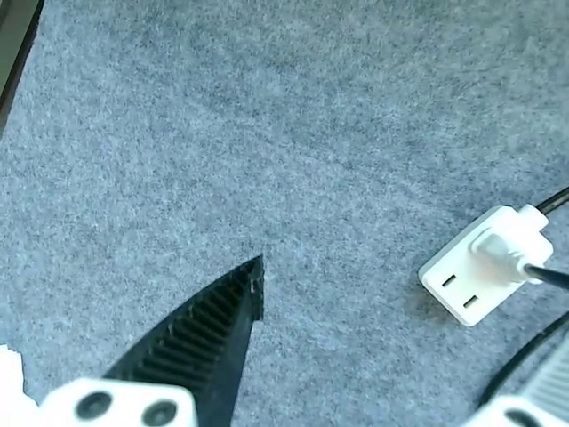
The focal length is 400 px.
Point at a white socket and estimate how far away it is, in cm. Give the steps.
Position in the image: (480, 268)
Edge pixels: (442, 302), (541, 213)
Apparent span = √((541 − 442)² + (302 − 213)²) = 133 px
Real span ≈ 5.6 cm
Distance = focal length × real span ÷ apparent span = 400 × 5.6 ÷ 133 = 16.8 cm
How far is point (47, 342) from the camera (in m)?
0.25
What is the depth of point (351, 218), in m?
0.20
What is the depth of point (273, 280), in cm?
21.1
